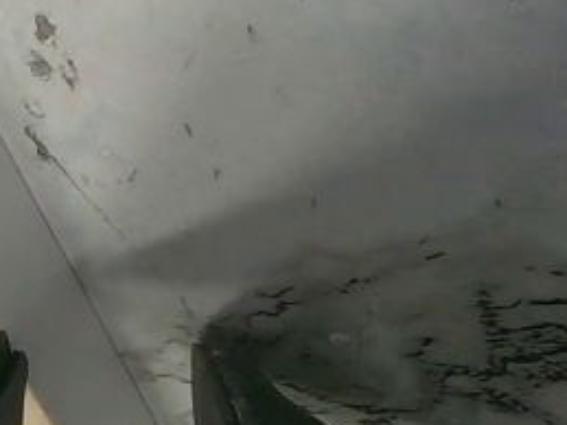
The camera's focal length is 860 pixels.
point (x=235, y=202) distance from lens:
5.0 in.
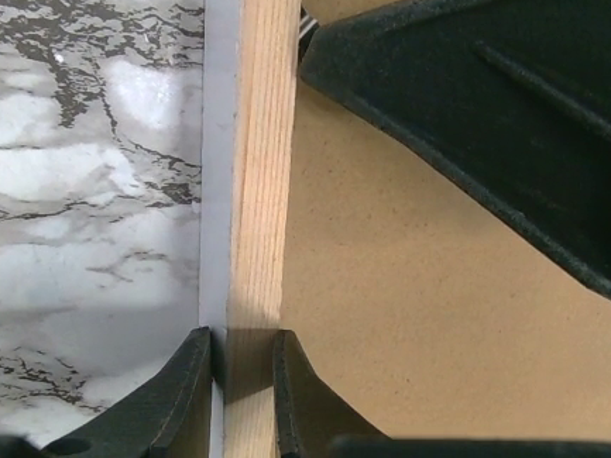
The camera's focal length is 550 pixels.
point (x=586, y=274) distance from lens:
4.1 in.
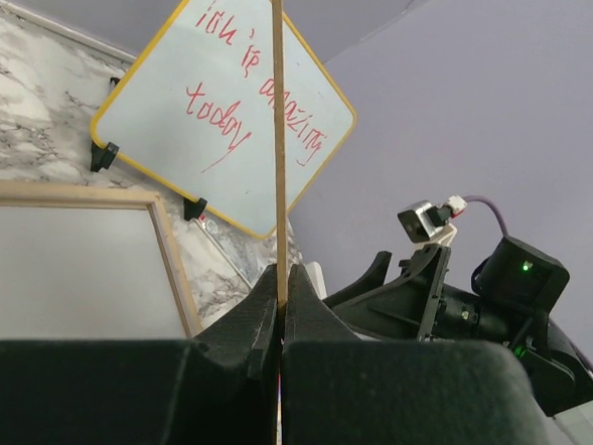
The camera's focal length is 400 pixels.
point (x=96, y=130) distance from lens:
17.9 in.
